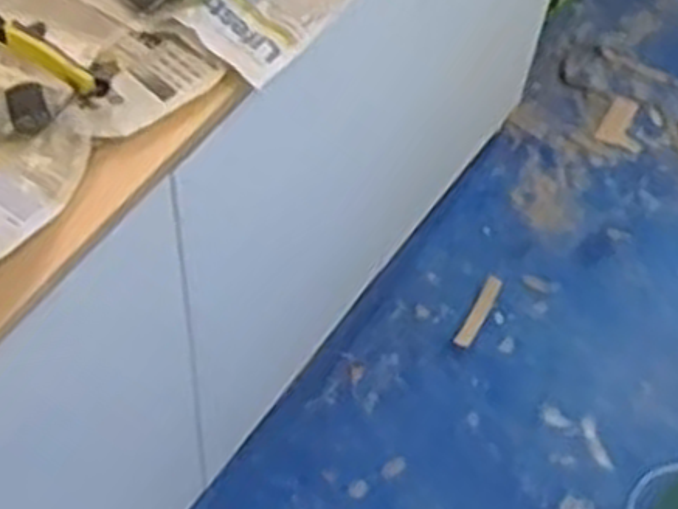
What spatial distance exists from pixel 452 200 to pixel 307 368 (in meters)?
0.392

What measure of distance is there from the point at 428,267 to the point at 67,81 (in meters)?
1.079

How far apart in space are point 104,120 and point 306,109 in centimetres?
53.7

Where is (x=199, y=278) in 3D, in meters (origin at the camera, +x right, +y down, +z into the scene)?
(-0.171, 0.028, 1.416)

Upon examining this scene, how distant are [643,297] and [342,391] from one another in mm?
517

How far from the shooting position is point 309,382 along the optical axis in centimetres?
176.0

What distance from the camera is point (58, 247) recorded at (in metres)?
0.834

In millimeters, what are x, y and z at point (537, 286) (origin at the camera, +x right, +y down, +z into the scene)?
(315, 48, 1884)

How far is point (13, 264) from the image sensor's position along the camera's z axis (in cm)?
81.6

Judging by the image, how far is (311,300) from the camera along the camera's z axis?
5.274ft

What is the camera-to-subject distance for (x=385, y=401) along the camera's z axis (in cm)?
175.2

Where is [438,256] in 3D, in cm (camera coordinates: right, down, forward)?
(15.8, 0.2, 189.2)

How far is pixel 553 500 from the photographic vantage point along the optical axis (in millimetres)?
1701

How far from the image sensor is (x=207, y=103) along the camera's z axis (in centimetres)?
90.2

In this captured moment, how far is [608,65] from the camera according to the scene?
215.5 centimetres

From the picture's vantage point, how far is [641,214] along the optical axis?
1965 millimetres
